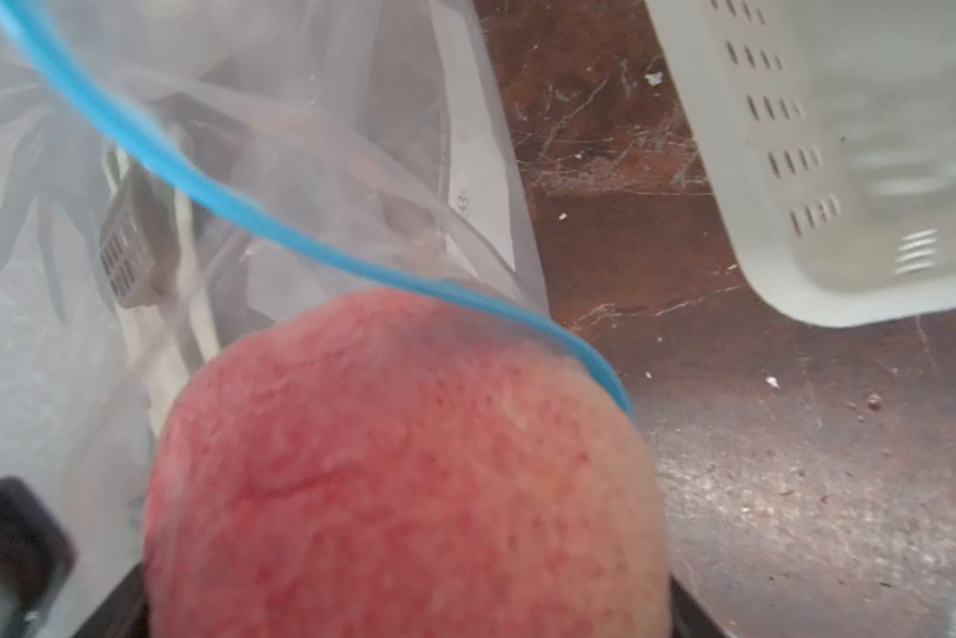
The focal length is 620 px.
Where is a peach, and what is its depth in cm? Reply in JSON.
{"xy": [409, 561], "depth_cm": 6.3}
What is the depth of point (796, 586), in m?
0.226
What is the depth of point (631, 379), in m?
0.261
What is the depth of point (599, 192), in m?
0.263
